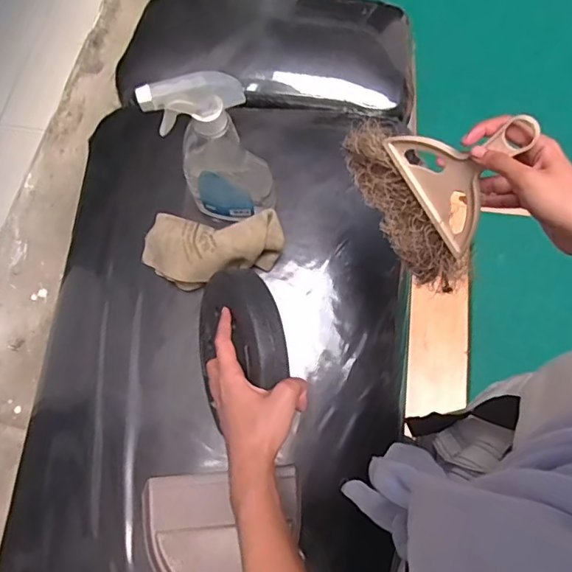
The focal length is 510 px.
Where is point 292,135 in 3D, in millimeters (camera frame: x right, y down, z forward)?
(9, -204, 689)

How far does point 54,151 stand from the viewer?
141.4cm

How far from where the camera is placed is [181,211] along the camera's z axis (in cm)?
62.2

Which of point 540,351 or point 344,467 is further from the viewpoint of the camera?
point 540,351

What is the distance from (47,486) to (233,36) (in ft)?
2.155

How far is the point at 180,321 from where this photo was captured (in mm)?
592

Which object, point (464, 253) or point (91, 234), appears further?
point (91, 234)

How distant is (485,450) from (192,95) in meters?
0.377

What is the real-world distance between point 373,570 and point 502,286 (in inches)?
32.00

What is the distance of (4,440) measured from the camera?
4.102ft

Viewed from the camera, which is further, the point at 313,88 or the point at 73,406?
the point at 313,88

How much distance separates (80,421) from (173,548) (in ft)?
0.586

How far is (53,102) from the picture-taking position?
5.956ft

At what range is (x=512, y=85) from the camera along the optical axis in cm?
167.6

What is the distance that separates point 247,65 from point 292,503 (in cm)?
61.3

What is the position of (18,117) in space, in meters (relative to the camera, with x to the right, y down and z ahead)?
(-0.945, -0.594, 1.789)

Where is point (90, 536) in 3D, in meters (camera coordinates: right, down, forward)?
(-0.210, 0.269, 0.543)

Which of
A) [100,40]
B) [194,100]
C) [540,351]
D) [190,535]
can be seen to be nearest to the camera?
[194,100]

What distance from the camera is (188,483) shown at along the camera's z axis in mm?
547

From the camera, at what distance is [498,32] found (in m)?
1.613

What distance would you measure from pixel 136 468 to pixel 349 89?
0.681 metres

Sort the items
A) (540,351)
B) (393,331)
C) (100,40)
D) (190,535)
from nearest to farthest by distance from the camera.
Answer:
1. (190,535)
2. (393,331)
3. (540,351)
4. (100,40)

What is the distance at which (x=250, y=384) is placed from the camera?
40.7cm
